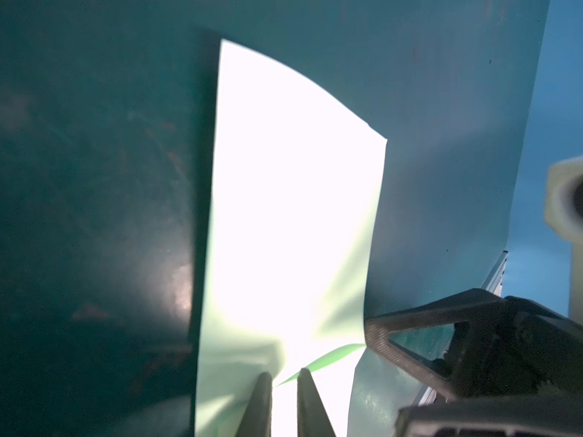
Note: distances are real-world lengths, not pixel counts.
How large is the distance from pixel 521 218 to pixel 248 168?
2.049 feet

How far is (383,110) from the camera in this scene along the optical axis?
0.12 meters

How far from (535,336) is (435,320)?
0.05 meters

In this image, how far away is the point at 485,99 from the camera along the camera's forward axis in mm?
241

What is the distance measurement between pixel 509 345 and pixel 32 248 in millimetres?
205

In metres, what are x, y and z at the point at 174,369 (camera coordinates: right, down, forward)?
(-0.034, 0.041, 0.068)

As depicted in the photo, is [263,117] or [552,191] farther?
[552,191]

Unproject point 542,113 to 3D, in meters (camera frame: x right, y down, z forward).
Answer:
(0.422, -0.165, 0.434)

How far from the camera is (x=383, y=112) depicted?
0.405 ft

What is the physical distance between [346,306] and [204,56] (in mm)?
115

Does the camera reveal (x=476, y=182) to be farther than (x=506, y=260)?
No

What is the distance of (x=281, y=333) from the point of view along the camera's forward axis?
0.313 feet

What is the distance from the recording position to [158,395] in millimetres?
66

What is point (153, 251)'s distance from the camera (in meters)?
0.06

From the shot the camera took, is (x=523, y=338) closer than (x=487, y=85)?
Yes

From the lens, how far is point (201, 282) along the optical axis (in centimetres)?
7.0

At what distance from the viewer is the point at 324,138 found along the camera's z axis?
96 mm
